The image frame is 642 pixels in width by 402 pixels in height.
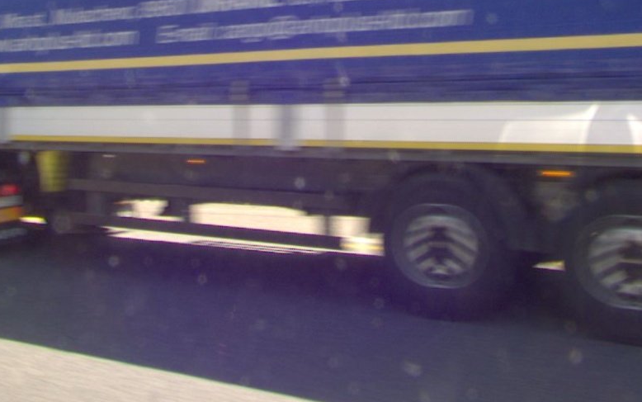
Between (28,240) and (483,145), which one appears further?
(28,240)

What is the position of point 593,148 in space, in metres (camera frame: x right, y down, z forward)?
(1.74, -0.33, 5.31)

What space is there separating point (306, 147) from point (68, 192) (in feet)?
12.7

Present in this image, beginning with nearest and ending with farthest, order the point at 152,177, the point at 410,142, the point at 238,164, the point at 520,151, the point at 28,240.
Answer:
1. the point at 520,151
2. the point at 410,142
3. the point at 238,164
4. the point at 152,177
5. the point at 28,240

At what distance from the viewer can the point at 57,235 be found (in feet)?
28.9

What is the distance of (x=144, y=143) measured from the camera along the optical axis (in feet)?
23.2

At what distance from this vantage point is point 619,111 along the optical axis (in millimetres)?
5551

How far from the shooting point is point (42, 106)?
7671mm

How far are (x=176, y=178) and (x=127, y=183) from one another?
65 centimetres

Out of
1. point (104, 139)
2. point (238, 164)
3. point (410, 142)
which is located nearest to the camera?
point (410, 142)

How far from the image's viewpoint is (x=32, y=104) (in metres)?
7.71

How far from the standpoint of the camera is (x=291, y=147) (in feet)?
20.9

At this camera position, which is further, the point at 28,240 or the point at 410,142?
the point at 28,240

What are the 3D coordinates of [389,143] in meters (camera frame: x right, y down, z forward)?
(0.50, -0.42, 5.97)

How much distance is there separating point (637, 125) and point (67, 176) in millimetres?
5831

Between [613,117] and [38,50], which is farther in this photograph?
[38,50]

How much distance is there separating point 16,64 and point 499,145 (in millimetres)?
4882

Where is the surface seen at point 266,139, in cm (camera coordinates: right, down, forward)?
(-44, -48, 648)

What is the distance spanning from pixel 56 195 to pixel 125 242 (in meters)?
1.03

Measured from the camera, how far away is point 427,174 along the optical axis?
21.0 ft

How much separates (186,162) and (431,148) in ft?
8.67

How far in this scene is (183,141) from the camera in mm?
6860

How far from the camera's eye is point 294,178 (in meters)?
7.00
